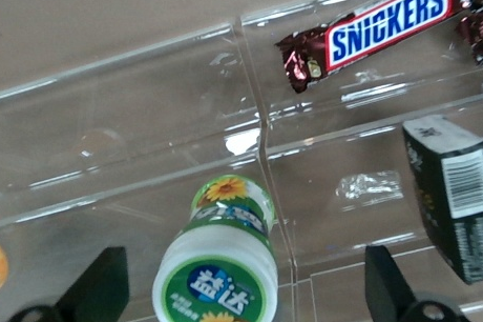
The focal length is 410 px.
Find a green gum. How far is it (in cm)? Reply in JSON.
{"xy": [215, 285], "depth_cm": 17.4}
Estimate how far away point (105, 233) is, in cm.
35.4
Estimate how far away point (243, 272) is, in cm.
17.2
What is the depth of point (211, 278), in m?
0.17
